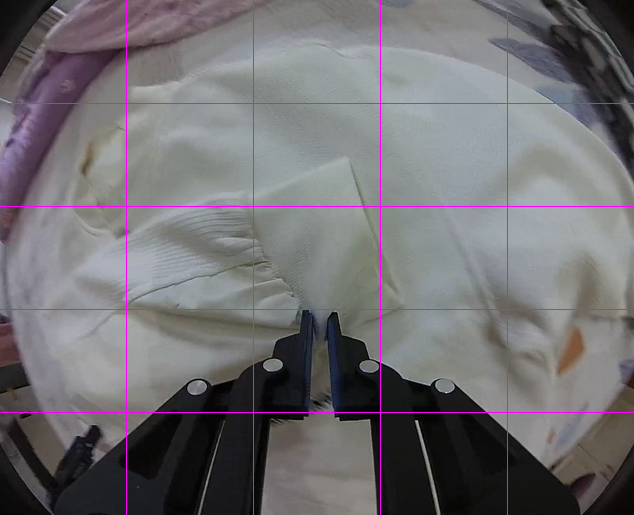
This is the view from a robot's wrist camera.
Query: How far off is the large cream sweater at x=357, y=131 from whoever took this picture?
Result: About 15.4 centimeters.
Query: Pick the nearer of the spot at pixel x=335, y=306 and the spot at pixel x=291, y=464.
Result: The spot at pixel x=335, y=306 is the nearer one.
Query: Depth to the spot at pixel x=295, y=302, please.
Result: I'd say 12.5 centimeters.
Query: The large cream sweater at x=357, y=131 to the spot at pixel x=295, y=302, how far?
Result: About 12.2 centimeters apart.
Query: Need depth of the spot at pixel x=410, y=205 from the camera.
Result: That's 14.8 centimeters.
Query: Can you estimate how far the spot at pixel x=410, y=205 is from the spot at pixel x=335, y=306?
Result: 8.1 centimeters or so.
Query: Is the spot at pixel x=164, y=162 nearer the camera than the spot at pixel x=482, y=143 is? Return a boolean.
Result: False
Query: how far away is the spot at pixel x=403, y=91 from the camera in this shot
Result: Estimated at 15.5 centimeters.
